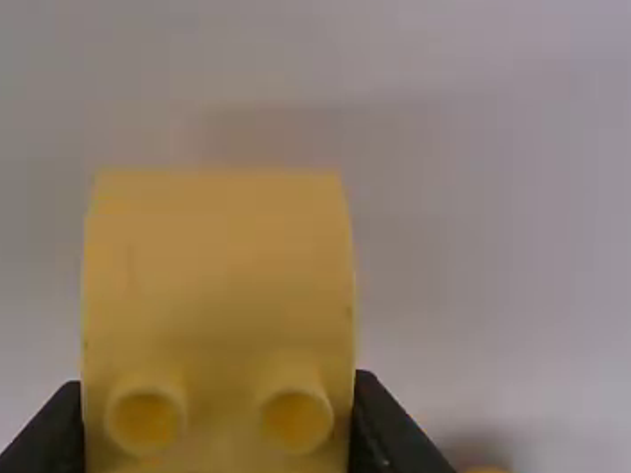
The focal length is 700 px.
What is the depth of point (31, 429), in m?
0.076
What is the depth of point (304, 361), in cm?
8.0
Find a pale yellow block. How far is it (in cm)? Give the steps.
Pixel: (217, 272)
Endpoints: (83, 375), (353, 375)
Apparent size = 353 - 83 = 270 px
Real size ~ 3.1 cm
Distance from the camera = focal length * real size / apparent size = 700 * 3.1 / 270 = 8.0 cm
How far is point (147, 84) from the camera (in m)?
0.107
